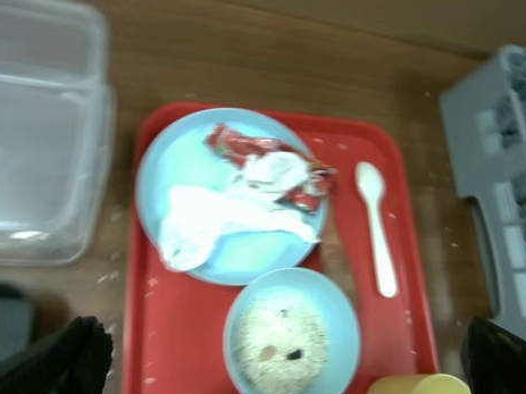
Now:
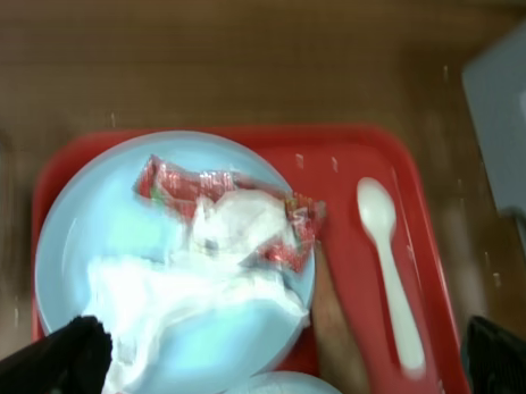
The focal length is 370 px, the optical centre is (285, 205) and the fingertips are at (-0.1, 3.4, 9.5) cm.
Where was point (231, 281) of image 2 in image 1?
[267, 212]
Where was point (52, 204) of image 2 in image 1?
[149, 146]
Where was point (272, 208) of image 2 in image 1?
[299, 166]
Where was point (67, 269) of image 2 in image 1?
[155, 190]
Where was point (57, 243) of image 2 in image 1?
[151, 171]
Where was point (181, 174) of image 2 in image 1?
[239, 136]
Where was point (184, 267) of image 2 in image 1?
[235, 199]
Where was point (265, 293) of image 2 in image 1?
[288, 225]
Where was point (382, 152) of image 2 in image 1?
[377, 146]
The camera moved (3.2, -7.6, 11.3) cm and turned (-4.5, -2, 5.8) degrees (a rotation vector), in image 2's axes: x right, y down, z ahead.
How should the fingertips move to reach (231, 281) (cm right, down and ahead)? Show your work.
Match in image 1: (267, 212)
Lens distortion: small
Corrected for the turn = (267, 212) rotated by (4.5, 2, -5.8) degrees = (279, 184)
Parallax in y = 184 - 281 = -97 px
Pixels from centre = 184 - 205 = -21 px
Depth = (focal length × move down - pixels from centre × move ahead) / parallax = (370 × (-7.6) - (-21) × 11.3) / (-97) = (-2812 - (-237.3)) / (-97) = -2574.7 / (-97) = 26.5 cm
Right of the camera = (x - centre x) × depth / focal length = (231 - 285) × 26.5 / 370 = -3.9 cm
Down from the camera = (y - centre y) × depth / focal length = (281 - 205) × 26.5 / 370 = 5.4 cm
From the fingertips = (right, down, depth) - fingertips = (-3.9, 5.4, 26.5) - (-0.1, 3.4, 9.5) = (-3.8, 2.0, 17.0) cm
If I closed now, would that point be between the fingertips? no
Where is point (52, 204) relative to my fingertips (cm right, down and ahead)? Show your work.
Match in image 1: (149, 146)
Lens distortion: small
Corrected for the turn = (149, 146) rotated by (4.5, 2, -5.8) degrees = (155, 130)
Parallax in x = 155 - 52 = 103 px
Pixels from centre = 155 - 285 = -130 px
Depth = (focal length × move right - pixels from centre × move ahead) / parallax = (370 × 3.2 - (-130) × 11.3) / 103 = (1184 - (-1469)) / 103 = 2653 / 103 = 25.8 cm
Right of the camera = (x - centre x) × depth / focal length = (52 - 285) × 25.8 / 370 = -16.2 cm
Down from the camera = (y - centre y) × depth / focal length = (204 - 205) × 25.8 / 370 = -0.1 cm
From the fingertips = (right, down, depth) - fingertips = (-16.2, -0.1, 25.8) - (-0.1, 3.4, 9.5) = (-16.1, -3.5, 16.3) cm
If I closed now, would that point be between the fingertips? no
